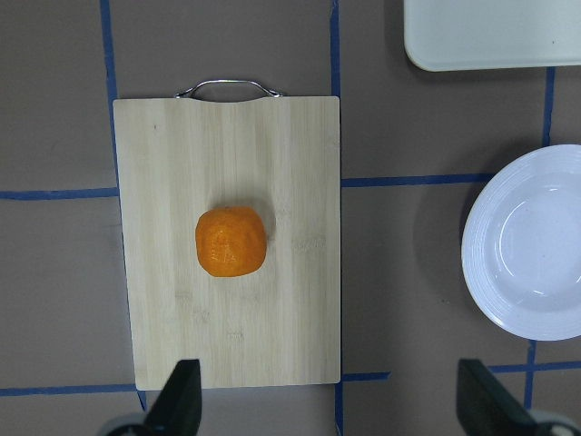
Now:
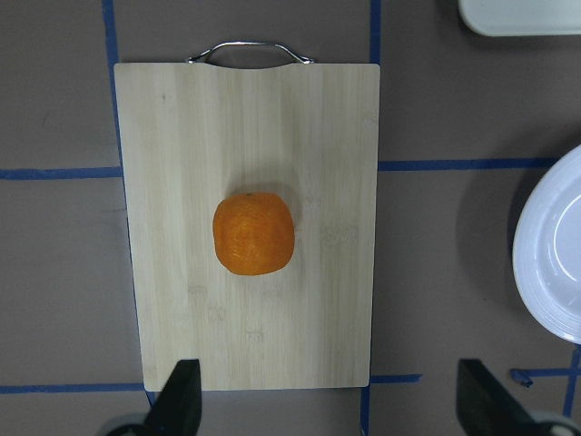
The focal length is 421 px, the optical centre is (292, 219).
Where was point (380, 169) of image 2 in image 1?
[343, 185]
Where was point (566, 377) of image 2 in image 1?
[524, 373]
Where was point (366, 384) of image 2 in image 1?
[337, 381]
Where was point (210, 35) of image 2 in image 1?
[195, 75]
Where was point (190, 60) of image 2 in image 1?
[177, 96]
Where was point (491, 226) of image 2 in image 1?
[444, 235]
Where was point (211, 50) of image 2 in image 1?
[195, 87]
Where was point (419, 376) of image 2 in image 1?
[388, 374]
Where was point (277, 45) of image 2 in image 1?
[251, 82]
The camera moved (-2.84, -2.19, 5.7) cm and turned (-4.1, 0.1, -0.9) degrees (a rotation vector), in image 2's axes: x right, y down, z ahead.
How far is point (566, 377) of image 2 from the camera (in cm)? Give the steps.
In image 1: (524, 373)
Lens distortion: small
Without the rotation = (524, 373) rotated by (4.1, -0.1, 0.9) degrees = (515, 343)
Disparity in x = 515 - 566 = -51 px
Pixels from centre = 515 - 292 = 223 px
Depth = (focal length · move right - pixels from centre · move ahead) / disparity = (421 · (-2.84) - 223 · 5.7) / (-51) = (-1195.64 - 1271.1) / (-51) = -2466.74 / (-51) = 48.4 cm
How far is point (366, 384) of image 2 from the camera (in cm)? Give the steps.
In image 1: (337, 381)
Lens distortion: small
Without the rotation = (337, 381) rotated by (4.1, -0.1, 0.9) degrees = (333, 348)
Disparity in y = 348 - 384 = -36 px
Pixels from centre = 348 - 219 = 129 px
Depth = (focal length · move down - pixels from centre · move ahead) / disparity = (421 · (-2.19) - 129 · 5.7) / (-36) = (-921.99 - 735.3) / (-36) = -1657.29 / (-36) = 46.0 cm
